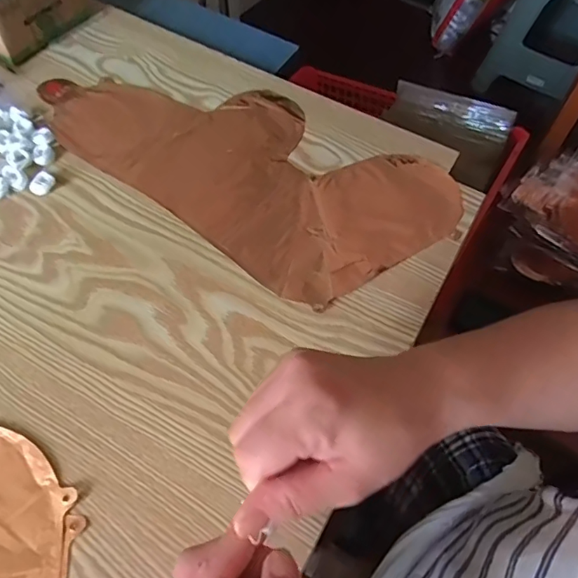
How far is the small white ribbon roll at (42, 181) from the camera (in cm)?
46.6
